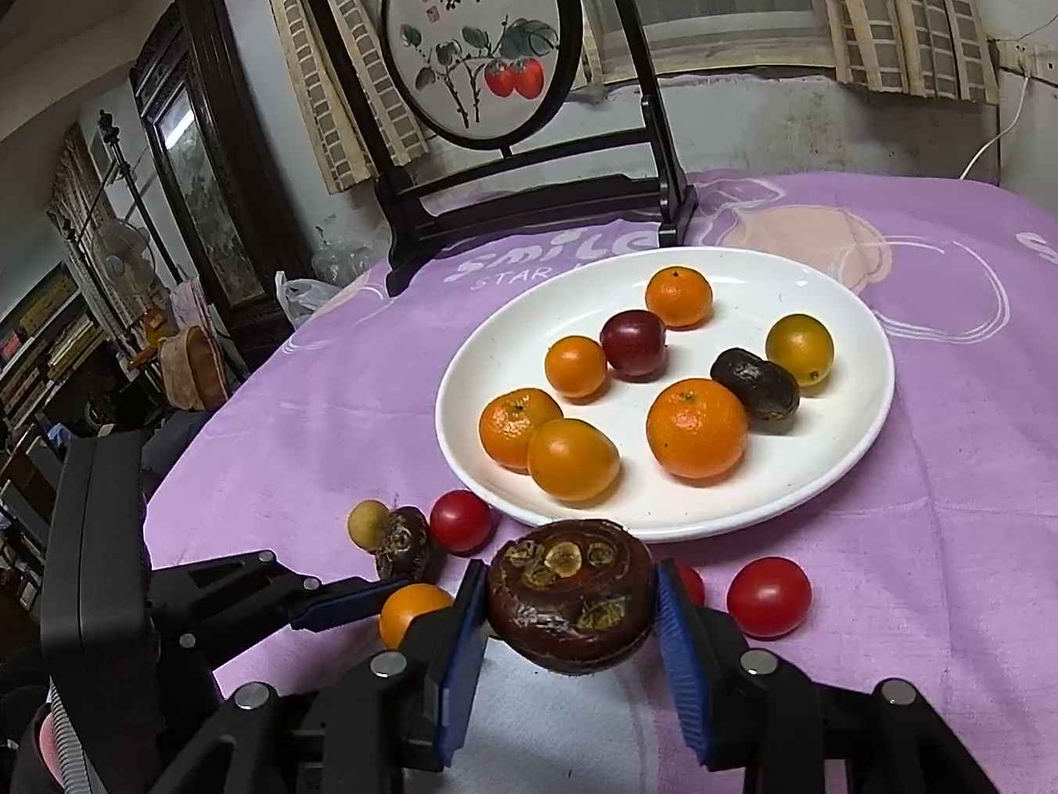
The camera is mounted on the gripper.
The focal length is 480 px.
Which half of the photo should I crop off to remove the part of the white plate near (836,424), left or right?
Answer: right
To blur out the part of the white plate near (836,424) for privacy, which half of the image can stay sharp, right or left?
Answer: left
